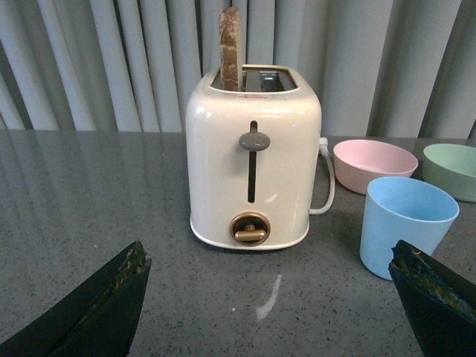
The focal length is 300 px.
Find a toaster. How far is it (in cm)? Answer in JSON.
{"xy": [253, 137], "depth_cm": 22.5}
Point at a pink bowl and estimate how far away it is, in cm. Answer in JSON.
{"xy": [362, 161], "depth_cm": 48.9}
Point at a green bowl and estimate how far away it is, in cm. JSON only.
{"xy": [454, 174], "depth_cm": 39.3}
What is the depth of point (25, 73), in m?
0.579
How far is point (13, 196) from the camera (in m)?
0.408
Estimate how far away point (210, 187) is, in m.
0.269
